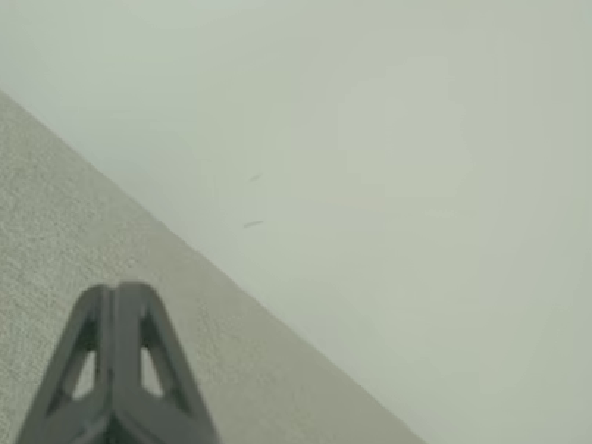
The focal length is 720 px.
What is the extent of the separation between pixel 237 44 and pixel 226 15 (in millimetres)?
27

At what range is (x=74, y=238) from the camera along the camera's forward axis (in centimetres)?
38.1

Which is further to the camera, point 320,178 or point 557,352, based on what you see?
point 557,352

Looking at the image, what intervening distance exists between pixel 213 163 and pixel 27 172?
0.969 feet

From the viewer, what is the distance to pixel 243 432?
1.246ft

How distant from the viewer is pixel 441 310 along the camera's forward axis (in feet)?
2.628

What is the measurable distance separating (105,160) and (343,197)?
230 mm

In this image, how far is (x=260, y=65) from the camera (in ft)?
2.145

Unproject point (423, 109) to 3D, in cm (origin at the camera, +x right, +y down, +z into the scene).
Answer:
(11.0, -9.9, 70.3)

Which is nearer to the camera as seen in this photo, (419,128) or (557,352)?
(419,128)

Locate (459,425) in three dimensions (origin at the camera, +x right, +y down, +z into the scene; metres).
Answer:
(0.183, 0.235, 0.874)

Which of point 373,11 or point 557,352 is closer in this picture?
point 373,11

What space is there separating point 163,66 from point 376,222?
0.258 metres

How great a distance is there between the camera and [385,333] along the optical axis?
799 millimetres

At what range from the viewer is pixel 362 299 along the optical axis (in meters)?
0.776

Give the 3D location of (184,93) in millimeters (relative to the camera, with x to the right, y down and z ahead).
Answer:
(-98, -115, 648)

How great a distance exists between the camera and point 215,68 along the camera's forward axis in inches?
25.42

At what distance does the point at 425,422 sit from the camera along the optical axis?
863 mm

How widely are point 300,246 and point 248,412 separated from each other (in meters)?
0.342

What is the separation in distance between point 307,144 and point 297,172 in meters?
0.028

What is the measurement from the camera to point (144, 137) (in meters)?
0.656
